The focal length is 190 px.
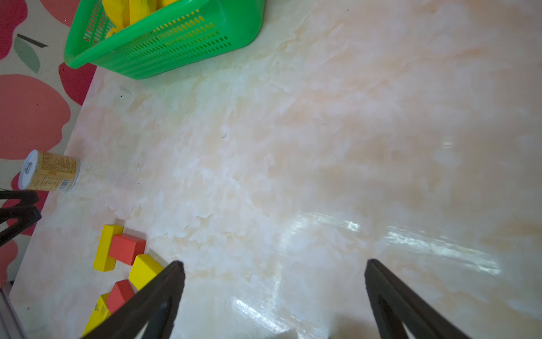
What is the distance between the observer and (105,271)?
0.304m

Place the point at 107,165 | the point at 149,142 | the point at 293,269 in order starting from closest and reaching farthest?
the point at 293,269 → the point at 149,142 → the point at 107,165

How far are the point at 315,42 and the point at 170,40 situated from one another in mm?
190

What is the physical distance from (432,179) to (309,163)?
10.0 cm

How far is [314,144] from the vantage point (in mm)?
199

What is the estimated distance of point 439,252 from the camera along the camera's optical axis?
139 mm

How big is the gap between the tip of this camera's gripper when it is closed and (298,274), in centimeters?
9.6

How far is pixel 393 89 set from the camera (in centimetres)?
17.9

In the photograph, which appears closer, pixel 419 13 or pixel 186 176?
pixel 419 13

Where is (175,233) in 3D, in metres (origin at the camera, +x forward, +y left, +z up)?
(0.255, 0.129, -0.086)

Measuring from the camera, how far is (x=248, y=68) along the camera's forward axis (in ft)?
0.873

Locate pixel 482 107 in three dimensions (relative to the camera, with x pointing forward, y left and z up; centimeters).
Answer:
(14.8, -16.6, 4.2)

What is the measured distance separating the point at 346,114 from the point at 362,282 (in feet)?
0.467

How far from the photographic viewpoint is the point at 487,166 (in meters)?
0.139

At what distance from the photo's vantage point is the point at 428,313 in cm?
6.3

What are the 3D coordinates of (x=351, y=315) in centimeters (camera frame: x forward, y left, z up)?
(15.3, -6.5, -11.3)

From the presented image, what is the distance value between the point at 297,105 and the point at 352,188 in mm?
106

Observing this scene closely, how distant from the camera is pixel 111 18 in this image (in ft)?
0.909

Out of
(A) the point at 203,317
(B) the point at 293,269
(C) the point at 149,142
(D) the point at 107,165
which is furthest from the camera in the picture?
(D) the point at 107,165

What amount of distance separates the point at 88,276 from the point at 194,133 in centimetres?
29.9

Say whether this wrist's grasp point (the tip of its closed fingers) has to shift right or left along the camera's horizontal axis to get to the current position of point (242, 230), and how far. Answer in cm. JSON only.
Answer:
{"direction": "left", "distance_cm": 3.3}

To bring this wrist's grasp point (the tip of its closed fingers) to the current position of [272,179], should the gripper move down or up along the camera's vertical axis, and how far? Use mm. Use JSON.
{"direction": "up", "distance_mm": 36}

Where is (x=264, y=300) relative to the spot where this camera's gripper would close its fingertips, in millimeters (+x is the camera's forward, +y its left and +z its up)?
(89, 7, -72)

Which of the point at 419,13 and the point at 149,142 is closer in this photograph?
the point at 419,13

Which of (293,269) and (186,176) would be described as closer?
(293,269)

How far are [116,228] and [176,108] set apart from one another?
0.202 meters

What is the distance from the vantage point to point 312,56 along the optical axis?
0.225 meters
